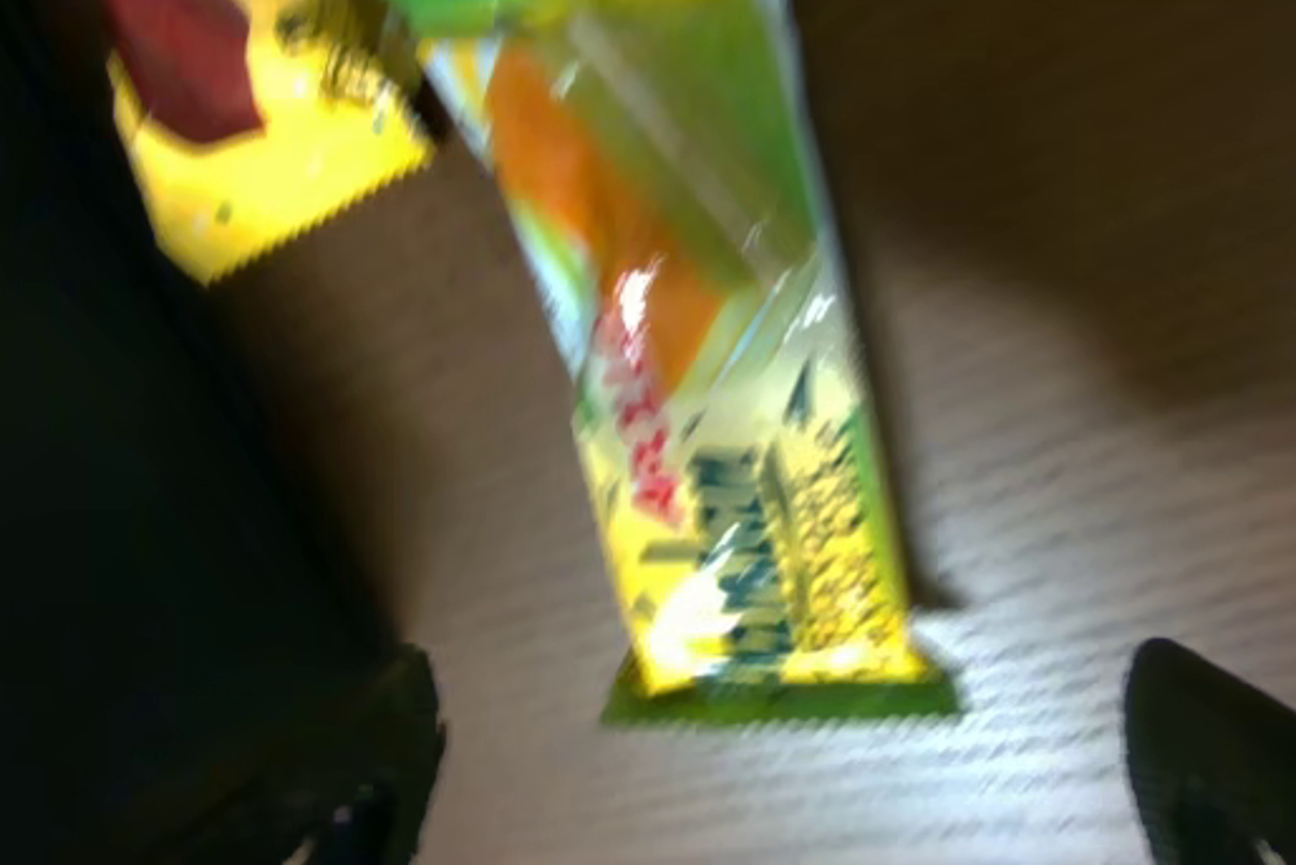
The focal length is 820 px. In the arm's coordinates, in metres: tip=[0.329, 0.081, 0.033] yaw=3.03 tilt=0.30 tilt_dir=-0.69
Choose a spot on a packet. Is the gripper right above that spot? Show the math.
Packet: pixel (611, 61)
Spot straight below the gripper: (817, 594)
Gap right in the image ≈ -0.029 m
Gap up in the image ≈ 0.074 m
Image right, in the arm's axes = (cos(yaw), sin(yaw)) = (cos(3.03), sin(3.03)) = (-0.994, 0.111)
Image up, in the arm's axes = (-sin(yaw), cos(yaw)) = (-0.111, -0.994)
Move = gap right × image right + gap up × image up = -0.029 × (-0.994, 0.111) + 0.074 × (-0.111, -0.994) = (0.021, -0.077) m
Goal = tip + move = (0.329, 0.081) + (0.021, -0.077) = (0.350, 0.004) m
Length of the move = √(0.021² + (-0.077)²) = 0.080 m
Lined up (within 0.02 m)? 0.080 ≥ 0.02, so no
